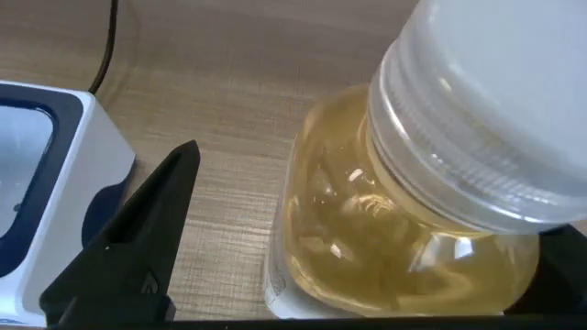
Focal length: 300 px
the point at (130, 27) vs the scanner located at (37, 156) nearer: The scanner located at (37, 156)
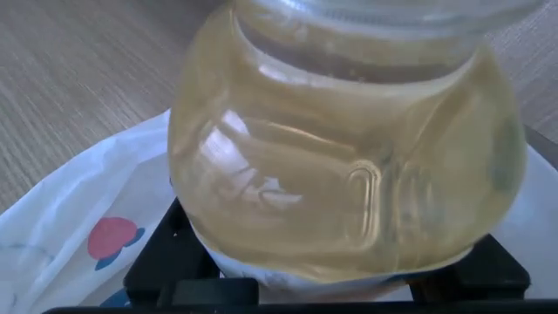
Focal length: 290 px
the point at (53, 51) vs the bag located at (71, 228) nearer: The bag located at (71, 228)
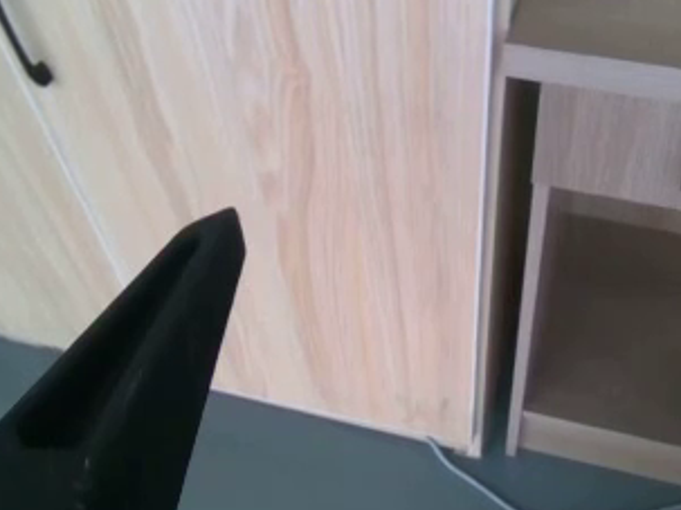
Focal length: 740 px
the black handle located at (7, 21) vs the point at (259, 288) nearer: The black handle located at (7, 21)
